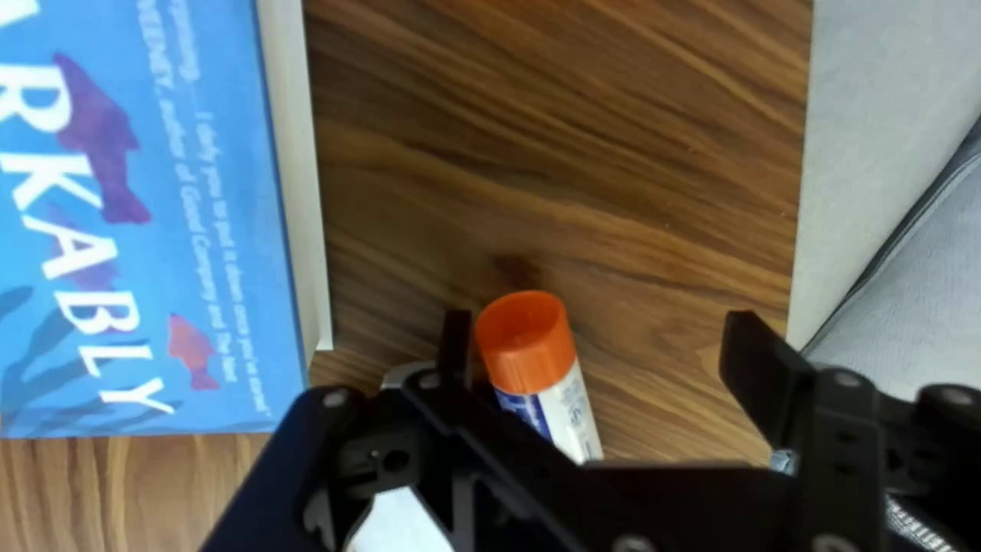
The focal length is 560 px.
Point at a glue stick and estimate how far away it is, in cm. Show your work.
Pixel: (538, 376)
Edge pixels: (495, 392), (580, 369)
Size in pixels = sqrt((580 - 495)^2 + (392 - 369)^2) = 88 px
Real size ≈ 2.3 cm
Depth = focal length * real size / size in pixels = 560 * 2.3 / 88 = 14.6 cm
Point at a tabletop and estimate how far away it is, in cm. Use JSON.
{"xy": [628, 192], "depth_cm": 14.9}
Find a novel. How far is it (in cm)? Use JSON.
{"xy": [152, 231], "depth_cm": 10.7}
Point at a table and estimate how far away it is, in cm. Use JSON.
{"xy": [614, 152], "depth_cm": 14.2}
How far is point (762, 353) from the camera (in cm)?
13.7
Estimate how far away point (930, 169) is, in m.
0.523
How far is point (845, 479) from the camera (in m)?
0.083
